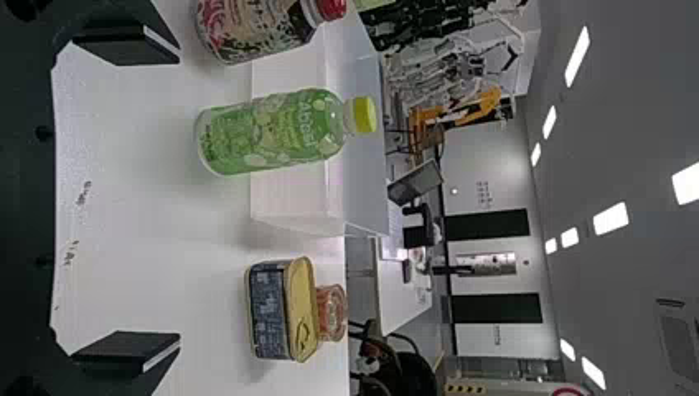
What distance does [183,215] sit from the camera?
11.95 inches

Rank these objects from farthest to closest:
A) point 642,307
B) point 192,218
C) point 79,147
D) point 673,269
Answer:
point 642,307 > point 673,269 > point 192,218 > point 79,147

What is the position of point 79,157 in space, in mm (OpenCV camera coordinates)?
(-176, -25, 227)

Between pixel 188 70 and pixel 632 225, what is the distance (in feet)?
16.821

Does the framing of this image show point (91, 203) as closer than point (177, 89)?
Yes

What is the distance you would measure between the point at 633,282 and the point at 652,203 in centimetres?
117.3

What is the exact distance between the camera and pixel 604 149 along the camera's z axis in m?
4.698

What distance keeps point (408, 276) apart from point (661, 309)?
3.566 meters

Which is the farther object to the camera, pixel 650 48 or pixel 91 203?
pixel 650 48

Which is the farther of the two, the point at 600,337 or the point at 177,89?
the point at 600,337

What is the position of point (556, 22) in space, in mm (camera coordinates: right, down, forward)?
(3482, -3013, 6139)

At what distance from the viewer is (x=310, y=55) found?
38.7cm

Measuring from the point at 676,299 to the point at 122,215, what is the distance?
4.596 metres

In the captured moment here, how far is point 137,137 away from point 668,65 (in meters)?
4.234

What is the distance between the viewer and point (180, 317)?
28.8 cm

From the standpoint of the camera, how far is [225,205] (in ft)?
1.167

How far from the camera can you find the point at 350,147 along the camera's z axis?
65.0 centimetres

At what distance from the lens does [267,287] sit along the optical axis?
0.363 metres

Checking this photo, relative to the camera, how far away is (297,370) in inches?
17.72

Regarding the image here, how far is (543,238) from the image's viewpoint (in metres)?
8.145

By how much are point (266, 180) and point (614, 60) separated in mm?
5161

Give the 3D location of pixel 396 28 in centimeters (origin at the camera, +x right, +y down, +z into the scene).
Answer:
(38.2, -154.6, 329.1)

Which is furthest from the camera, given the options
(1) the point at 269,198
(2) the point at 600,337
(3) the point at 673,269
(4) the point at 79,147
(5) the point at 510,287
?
(5) the point at 510,287
